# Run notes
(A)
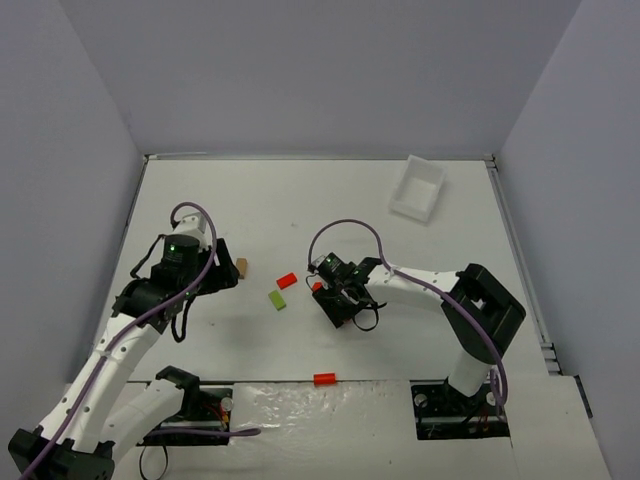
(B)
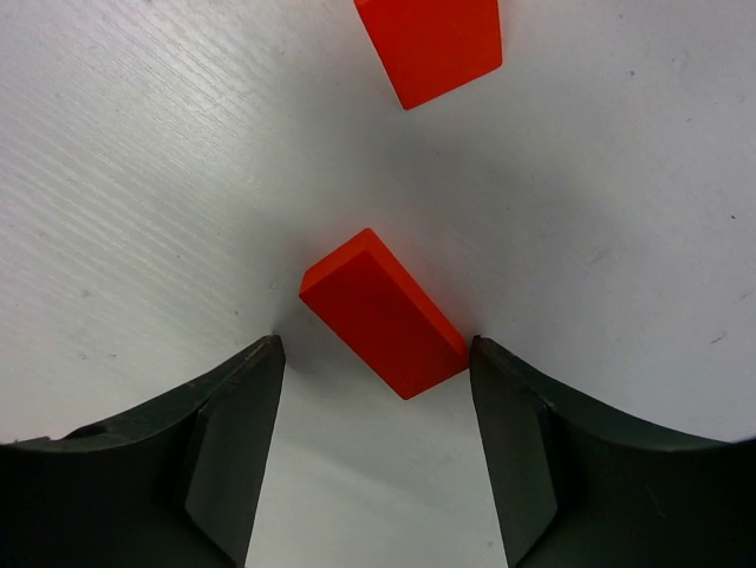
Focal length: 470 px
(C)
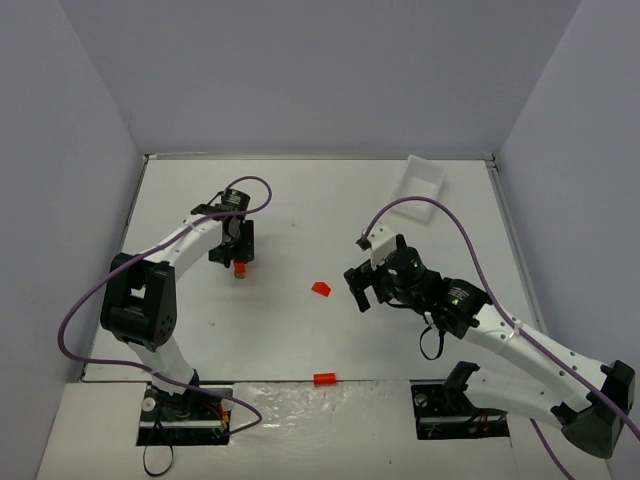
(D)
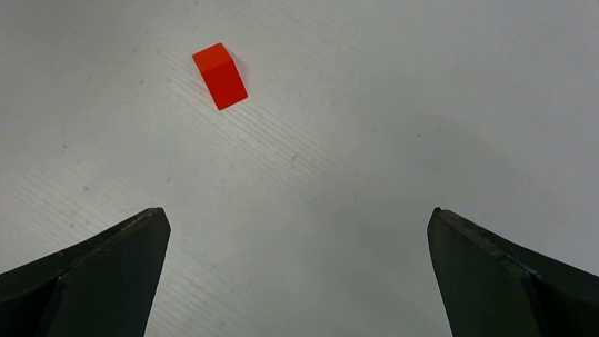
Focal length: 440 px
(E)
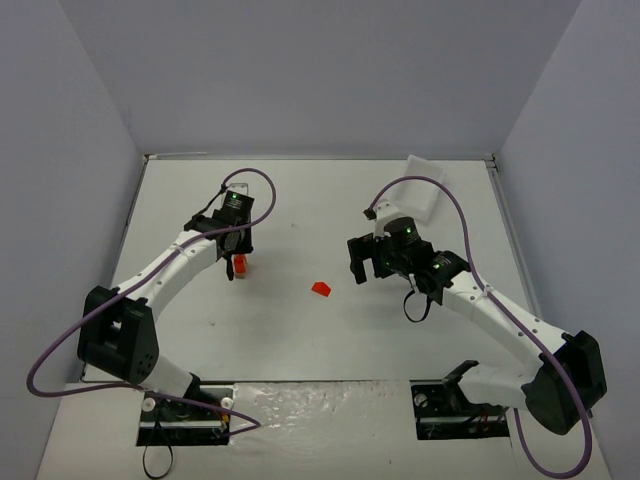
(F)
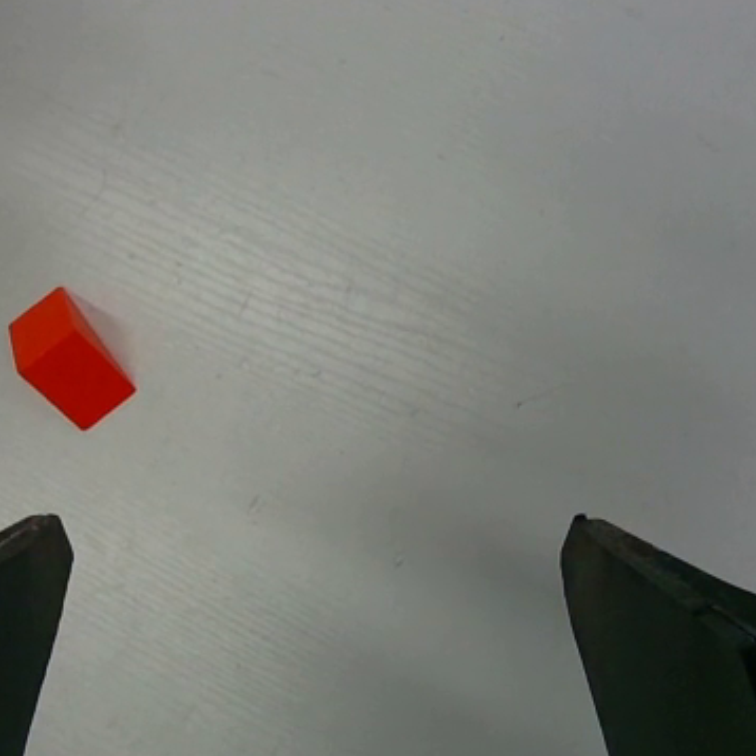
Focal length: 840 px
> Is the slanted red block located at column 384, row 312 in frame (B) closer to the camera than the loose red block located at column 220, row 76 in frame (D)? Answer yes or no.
yes
